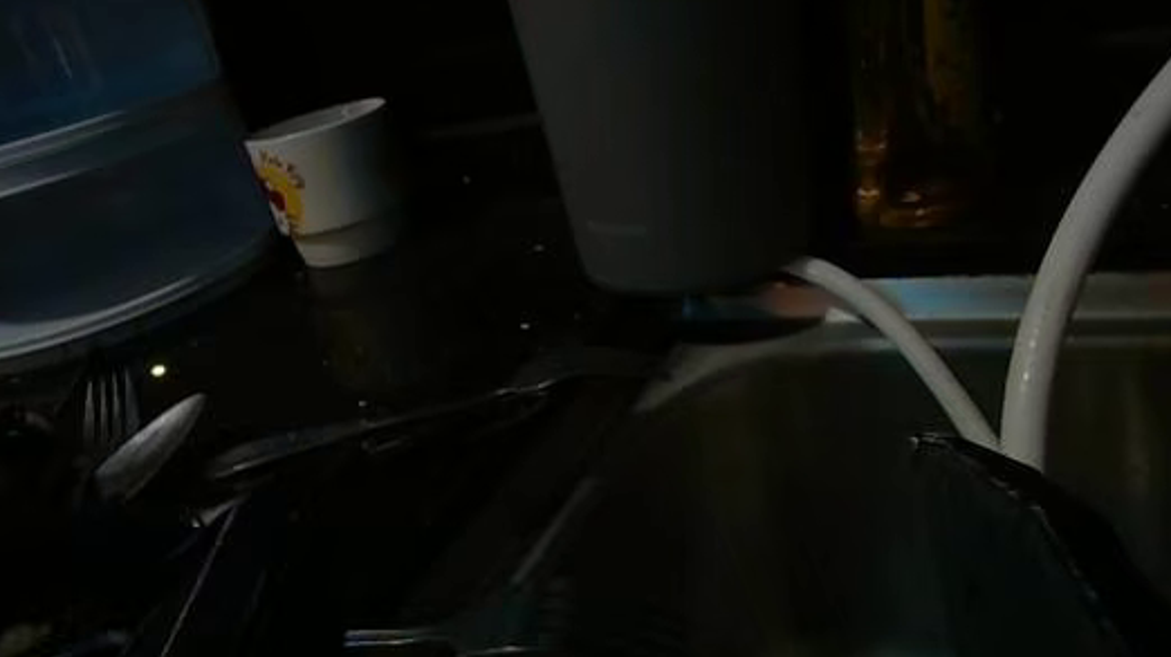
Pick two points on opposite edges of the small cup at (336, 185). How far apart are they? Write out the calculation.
Actual size: about 7.2 cm
Edge pixels: (272, 204), (395, 169)
Size in pixels = sqrt((395 - 272)^2 + (204 - 169)^2) = 128 px
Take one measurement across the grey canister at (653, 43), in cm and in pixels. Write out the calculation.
Actual size: about 11.5 cm
Edge pixels: (525, 55), (820, 28)
Size in pixels = sqrt((820 - 525)^2 + (55 - 28)^2) = 296 px
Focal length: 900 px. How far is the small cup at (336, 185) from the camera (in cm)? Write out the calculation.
Depth = focal length * actual size / size in pixels = 900 * 7.2 / 128 = 50.6 cm
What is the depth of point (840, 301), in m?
0.370
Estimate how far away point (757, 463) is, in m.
0.369
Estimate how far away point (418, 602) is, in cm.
24.9
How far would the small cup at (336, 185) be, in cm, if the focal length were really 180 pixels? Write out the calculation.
Depth = focal length * actual size / size in pixels = 180 * 7.2 / 128 = 10.1 cm
